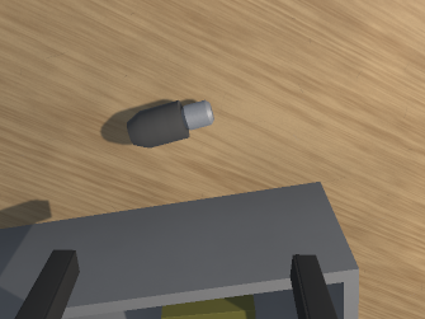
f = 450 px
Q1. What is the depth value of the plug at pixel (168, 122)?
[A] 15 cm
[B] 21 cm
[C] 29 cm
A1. [B]

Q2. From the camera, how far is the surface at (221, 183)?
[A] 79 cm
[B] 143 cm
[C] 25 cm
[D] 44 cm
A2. [C]

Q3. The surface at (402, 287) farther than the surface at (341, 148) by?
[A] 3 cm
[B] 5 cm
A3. [B]

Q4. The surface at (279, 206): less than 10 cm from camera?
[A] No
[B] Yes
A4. [A]

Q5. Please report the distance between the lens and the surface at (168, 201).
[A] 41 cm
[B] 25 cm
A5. [B]

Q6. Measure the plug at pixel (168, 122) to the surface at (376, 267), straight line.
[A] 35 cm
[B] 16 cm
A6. [B]

